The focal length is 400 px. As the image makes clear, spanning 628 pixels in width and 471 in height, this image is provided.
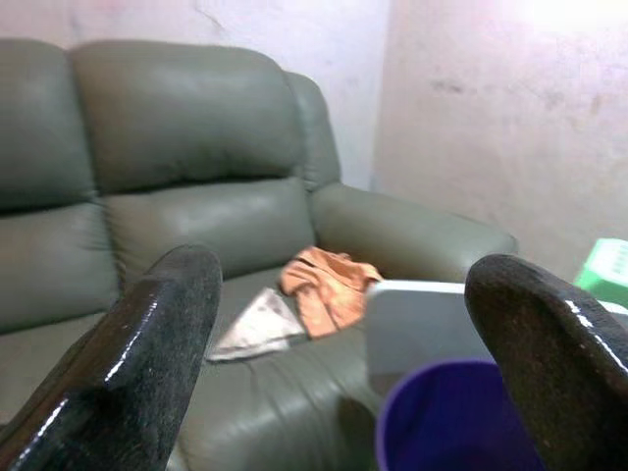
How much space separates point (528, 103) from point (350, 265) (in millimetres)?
690

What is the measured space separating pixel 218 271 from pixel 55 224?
0.93 m

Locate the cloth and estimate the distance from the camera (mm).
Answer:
[328, 284], 916 mm

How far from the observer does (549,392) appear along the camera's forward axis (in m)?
0.07

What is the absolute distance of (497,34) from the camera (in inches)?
45.08

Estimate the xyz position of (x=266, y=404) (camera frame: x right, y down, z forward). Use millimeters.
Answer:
(-83, 266, 623)

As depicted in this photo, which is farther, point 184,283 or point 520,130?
point 520,130

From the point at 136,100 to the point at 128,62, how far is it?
0.10m

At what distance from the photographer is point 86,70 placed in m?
0.86

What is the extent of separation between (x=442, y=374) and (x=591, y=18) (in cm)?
96.8

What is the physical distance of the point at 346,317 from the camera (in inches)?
33.58

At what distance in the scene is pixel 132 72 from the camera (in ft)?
2.88

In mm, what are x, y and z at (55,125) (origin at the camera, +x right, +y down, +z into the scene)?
(-554, -230, 828)

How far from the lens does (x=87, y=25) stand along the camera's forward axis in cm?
98.9

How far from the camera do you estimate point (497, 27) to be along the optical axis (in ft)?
3.75

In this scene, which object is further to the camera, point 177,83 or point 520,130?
point 520,130

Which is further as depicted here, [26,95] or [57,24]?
[57,24]

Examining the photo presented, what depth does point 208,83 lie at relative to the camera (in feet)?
3.11

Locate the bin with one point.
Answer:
(451,422)
